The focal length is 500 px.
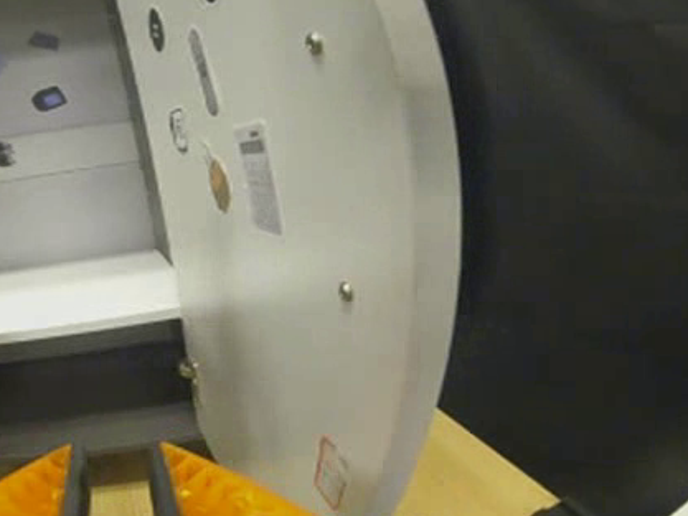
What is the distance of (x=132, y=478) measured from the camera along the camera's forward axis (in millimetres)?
590

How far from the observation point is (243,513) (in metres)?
0.102

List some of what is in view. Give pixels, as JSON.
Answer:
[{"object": "wooden table", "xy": [480, 492]}]

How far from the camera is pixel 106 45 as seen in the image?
2.296 feet

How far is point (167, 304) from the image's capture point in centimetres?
51.9
